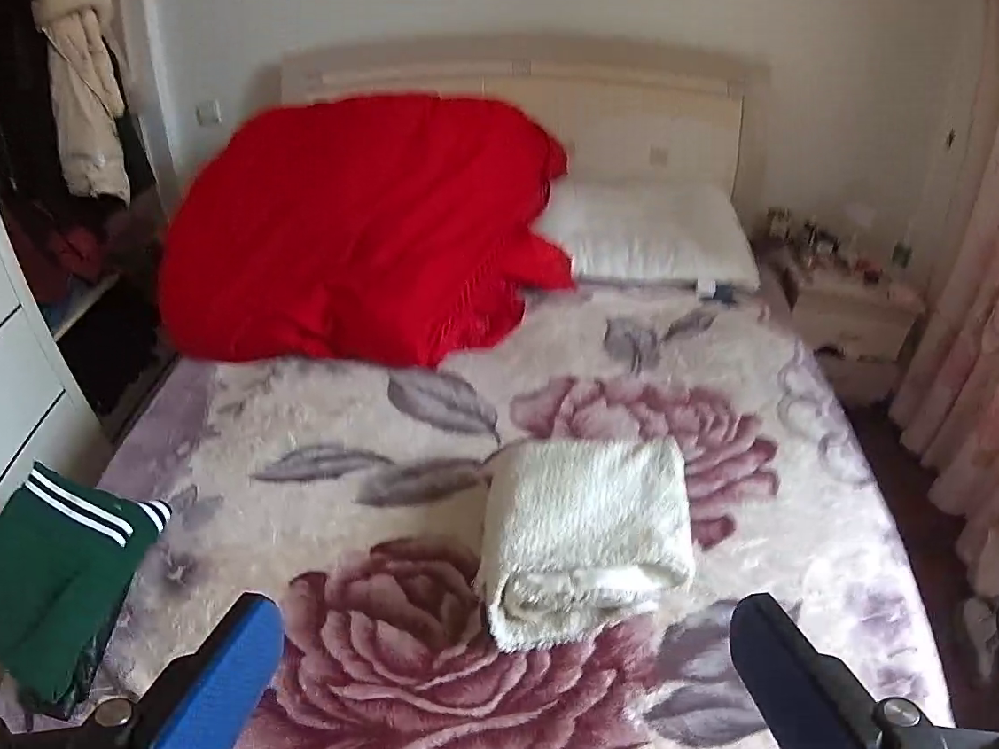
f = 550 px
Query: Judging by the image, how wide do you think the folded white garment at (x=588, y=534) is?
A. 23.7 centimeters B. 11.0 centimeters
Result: A
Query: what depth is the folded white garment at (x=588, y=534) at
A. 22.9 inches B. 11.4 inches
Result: A
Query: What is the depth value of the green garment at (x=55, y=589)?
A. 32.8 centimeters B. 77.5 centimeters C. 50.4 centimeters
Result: C
